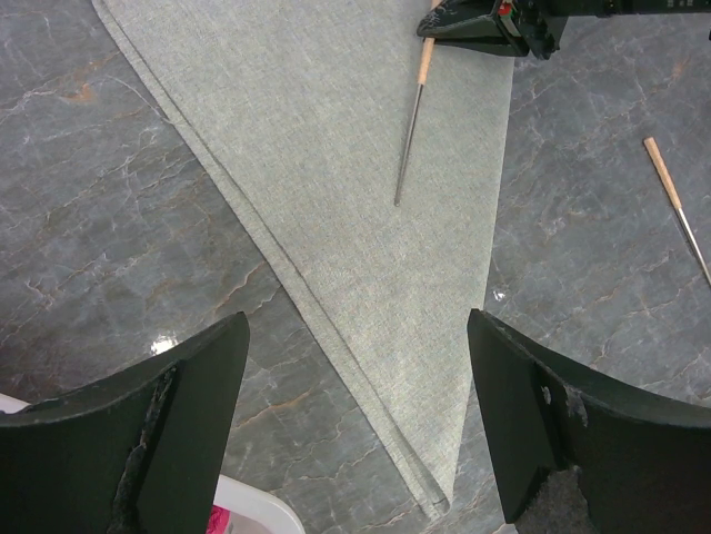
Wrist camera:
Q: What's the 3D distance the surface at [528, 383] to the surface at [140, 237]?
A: It's about 29.0 cm.
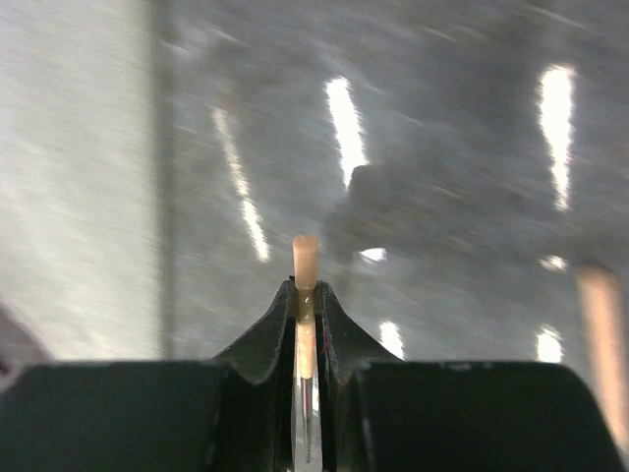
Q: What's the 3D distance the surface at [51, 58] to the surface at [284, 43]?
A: It's about 11.3 cm.
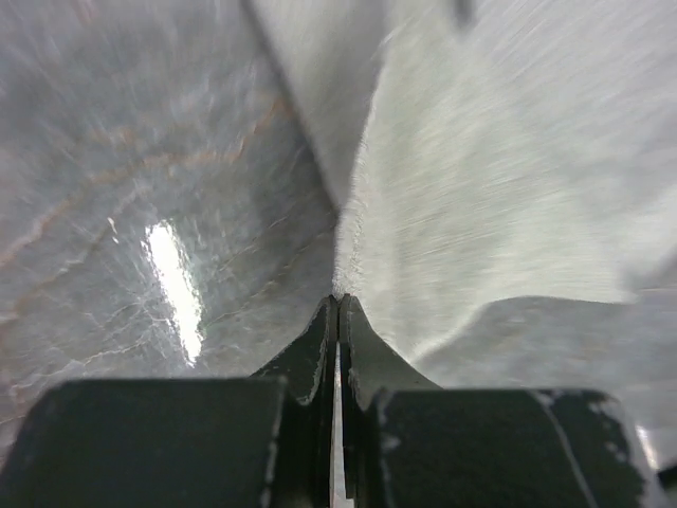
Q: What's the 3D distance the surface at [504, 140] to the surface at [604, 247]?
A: It's about 10.2 cm.
